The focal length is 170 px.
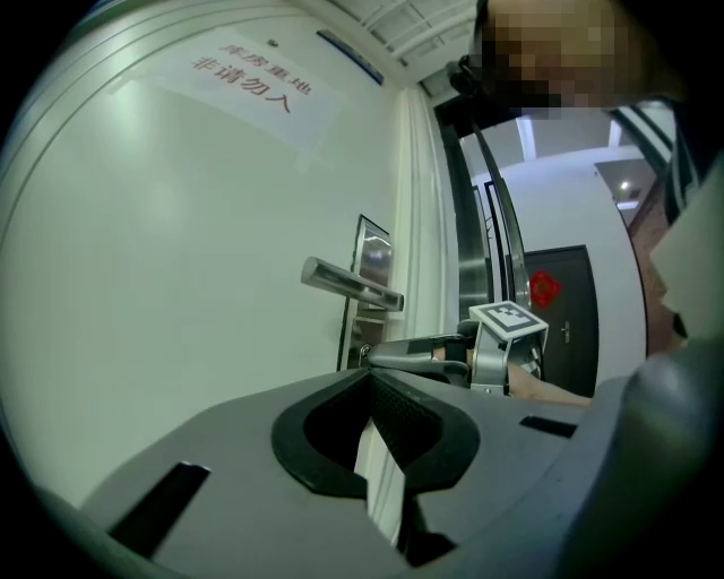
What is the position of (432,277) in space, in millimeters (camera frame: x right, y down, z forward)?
(135, -21, 316)

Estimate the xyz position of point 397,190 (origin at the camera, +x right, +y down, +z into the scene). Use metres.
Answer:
(0.076, -0.215, 0.340)

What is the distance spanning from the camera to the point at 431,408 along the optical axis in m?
0.060

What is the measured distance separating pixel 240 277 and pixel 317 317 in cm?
9.5

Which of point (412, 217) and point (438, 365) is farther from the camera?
point (412, 217)

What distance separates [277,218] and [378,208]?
0.184m

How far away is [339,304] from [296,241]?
0.096m

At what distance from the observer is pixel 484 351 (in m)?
0.116

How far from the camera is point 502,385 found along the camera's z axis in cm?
10.7

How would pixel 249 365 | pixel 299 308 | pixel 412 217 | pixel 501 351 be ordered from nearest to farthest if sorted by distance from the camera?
1. pixel 501 351
2. pixel 249 365
3. pixel 299 308
4. pixel 412 217

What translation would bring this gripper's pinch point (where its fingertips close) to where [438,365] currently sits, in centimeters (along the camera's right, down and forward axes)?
(6.3, 2.0, 3.6)

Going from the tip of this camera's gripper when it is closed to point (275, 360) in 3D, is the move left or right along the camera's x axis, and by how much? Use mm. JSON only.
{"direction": "left", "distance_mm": 100}

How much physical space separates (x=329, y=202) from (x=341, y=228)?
0.132 ft

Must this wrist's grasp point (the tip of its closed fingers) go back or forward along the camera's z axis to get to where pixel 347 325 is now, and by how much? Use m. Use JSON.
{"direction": "forward", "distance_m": 0.112}

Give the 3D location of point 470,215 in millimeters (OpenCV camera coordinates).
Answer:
(423, -290, 582)

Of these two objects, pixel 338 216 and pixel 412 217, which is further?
pixel 412 217

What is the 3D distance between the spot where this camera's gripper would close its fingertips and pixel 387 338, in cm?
15.8

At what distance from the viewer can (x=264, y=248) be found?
0.528 feet

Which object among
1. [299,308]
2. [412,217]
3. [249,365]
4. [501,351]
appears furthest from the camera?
[412,217]

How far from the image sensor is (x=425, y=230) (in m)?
0.327

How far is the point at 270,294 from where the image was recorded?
16.3cm

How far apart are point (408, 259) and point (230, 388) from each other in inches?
11.85

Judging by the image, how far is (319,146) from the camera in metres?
0.212

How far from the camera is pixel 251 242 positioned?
5.99 inches

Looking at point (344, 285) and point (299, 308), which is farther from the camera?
point (299, 308)

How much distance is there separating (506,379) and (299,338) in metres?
0.204

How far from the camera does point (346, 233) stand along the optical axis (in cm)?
23.8
